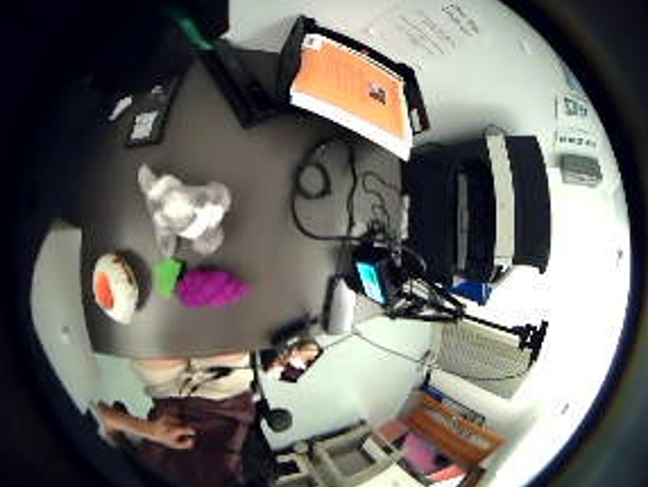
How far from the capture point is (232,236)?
0.293 metres

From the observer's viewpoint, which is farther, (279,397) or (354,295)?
(279,397)

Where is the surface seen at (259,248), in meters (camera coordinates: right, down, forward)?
(-0.124, 0.009, 0.317)

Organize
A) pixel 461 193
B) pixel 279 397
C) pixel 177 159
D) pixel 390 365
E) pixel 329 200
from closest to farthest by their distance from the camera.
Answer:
pixel 177 159 < pixel 329 200 < pixel 461 193 < pixel 279 397 < pixel 390 365

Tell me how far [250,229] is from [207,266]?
107 mm

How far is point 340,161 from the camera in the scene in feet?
1.250

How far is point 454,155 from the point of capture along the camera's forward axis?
0.703 m

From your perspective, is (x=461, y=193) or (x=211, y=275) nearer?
(x=211, y=275)

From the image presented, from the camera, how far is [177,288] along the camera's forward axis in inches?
9.73

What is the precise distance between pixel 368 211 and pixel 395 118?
0.782ft

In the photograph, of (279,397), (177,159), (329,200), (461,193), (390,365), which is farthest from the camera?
(390,365)

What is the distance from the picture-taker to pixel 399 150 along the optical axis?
1.078 feet

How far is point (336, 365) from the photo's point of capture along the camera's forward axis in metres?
1.470

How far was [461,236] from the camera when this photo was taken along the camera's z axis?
0.582 metres

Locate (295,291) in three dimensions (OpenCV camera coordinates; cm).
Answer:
(-6.1, 10.3, 35.9)

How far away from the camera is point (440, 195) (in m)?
0.664

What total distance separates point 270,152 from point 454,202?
0.751 meters

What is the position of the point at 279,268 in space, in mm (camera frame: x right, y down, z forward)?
(-90, 51, 339)

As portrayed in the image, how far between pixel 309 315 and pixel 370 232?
256mm

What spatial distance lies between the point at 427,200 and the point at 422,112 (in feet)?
1.546

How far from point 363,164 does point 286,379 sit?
1.390 metres

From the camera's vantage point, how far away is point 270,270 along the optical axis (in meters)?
0.331
